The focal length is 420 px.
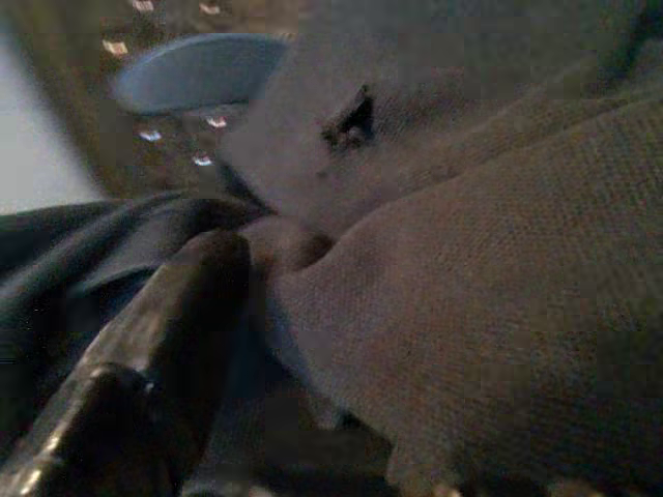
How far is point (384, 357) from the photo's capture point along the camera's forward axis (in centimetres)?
6.4

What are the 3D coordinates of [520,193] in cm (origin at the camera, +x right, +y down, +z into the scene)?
(2.8, -0.8, 6.3)

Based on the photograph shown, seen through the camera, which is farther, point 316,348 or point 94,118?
point 94,118

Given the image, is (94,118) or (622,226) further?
(94,118)

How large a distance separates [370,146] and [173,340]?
5.8cm

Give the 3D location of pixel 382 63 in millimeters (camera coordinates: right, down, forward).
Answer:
(12, -41, 96)

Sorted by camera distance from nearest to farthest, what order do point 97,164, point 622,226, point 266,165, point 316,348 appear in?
point 622,226 → point 316,348 → point 266,165 → point 97,164

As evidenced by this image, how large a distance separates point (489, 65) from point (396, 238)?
0.042 meters

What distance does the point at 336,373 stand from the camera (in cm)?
7.2

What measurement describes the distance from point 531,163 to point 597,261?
18mm

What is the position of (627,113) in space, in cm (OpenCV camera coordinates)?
(4.3, -1.9, 6.1)

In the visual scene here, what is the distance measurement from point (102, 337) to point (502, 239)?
6.0 centimetres

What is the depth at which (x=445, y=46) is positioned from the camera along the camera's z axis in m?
0.089

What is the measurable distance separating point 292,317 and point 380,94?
53mm

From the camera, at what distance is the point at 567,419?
1.98 inches

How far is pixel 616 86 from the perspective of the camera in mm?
76

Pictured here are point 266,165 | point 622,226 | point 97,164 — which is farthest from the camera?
point 97,164

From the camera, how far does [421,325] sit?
6.2 centimetres

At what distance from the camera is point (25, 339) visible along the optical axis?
8.3cm

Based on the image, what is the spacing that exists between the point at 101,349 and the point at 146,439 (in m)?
0.014

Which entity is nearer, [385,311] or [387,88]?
[385,311]

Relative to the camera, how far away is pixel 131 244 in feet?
0.314

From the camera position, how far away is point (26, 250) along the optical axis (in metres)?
0.101
